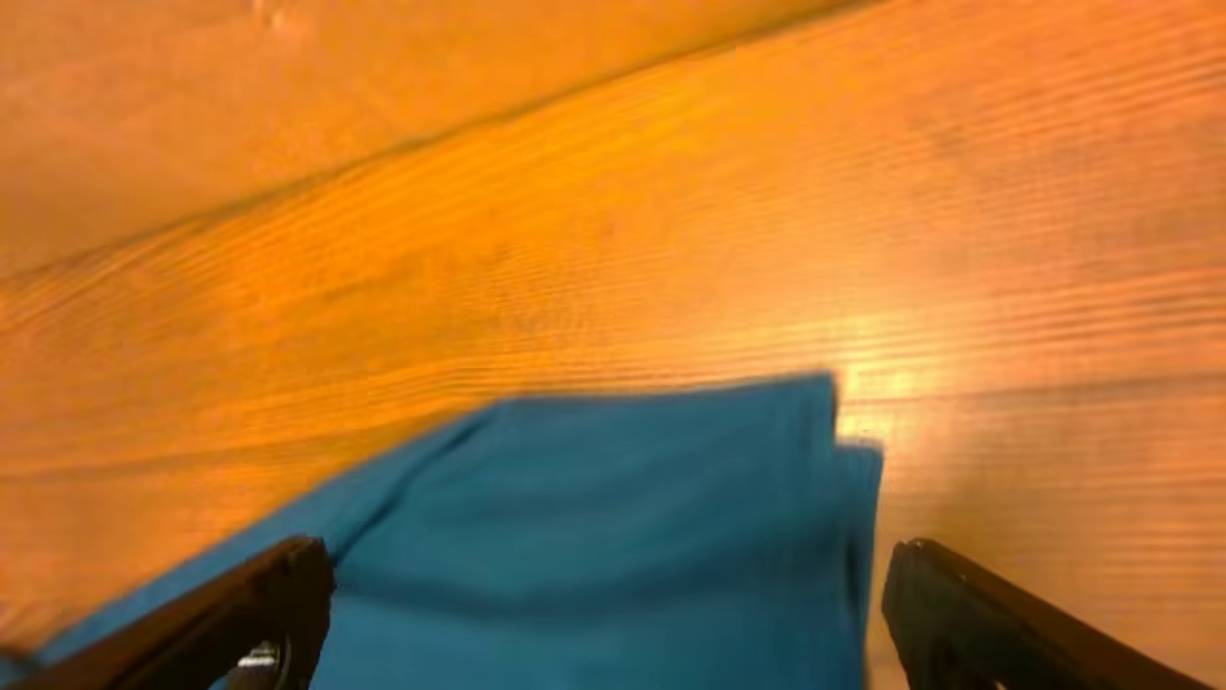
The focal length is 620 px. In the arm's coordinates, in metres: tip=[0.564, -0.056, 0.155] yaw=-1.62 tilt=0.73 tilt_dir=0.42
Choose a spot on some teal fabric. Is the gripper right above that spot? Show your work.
Teal fabric: pixel (598, 543)
Going straight down, the gripper lands at: (765, 514)
Gap right in the image ~ -0.071 m
Gap up in the image ~ -0.015 m
Image right, in the arm's axes = (cos(yaw), sin(yaw)) = (cos(-1.62), sin(-1.62)) = (-0.049, -0.999)
Image up, in the arm's axes = (-sin(yaw), cos(yaw)) = (0.999, -0.049)
Move = gap right * image right + gap up * image up = -0.071 * (-0.049, -0.999) + (-0.015) * (0.999, -0.049) = (-0.012, 0.072) m
Goal = tip + move = (0.564, -0.056) + (-0.012, 0.072) = (0.552, 0.016) m
Distance to move = sqrt((-0.012)**2 + 0.072**2) = 0.073 m
Lined up (within 0.02 m)? 0.073 >= 0.02, so no
